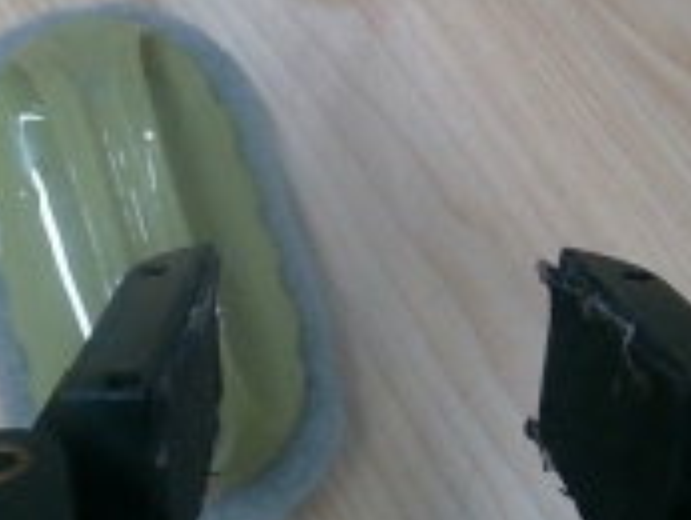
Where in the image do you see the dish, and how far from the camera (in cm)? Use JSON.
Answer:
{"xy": [113, 202], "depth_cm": 18.3}

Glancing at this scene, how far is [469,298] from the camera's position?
24.4cm

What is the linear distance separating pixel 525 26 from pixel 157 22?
112 mm

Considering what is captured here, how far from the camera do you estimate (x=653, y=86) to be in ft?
0.892

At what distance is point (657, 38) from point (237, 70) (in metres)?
0.136

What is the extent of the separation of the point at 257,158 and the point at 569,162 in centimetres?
9.7

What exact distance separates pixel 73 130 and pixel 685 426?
14.5cm

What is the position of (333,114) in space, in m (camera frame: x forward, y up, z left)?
(0.248, 0.041, 0.004)

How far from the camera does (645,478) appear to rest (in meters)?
0.080

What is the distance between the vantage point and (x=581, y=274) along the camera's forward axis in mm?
98

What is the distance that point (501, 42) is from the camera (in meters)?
0.264

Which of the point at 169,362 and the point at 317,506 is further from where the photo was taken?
the point at 317,506

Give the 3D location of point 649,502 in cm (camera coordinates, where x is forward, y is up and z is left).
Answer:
(7.9, -2.2, -2.7)

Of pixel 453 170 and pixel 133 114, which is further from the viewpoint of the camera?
pixel 453 170

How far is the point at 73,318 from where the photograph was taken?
0.188 m

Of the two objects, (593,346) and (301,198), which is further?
(301,198)

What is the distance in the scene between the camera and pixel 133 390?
2.92 inches

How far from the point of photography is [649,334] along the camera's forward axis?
8.3 cm
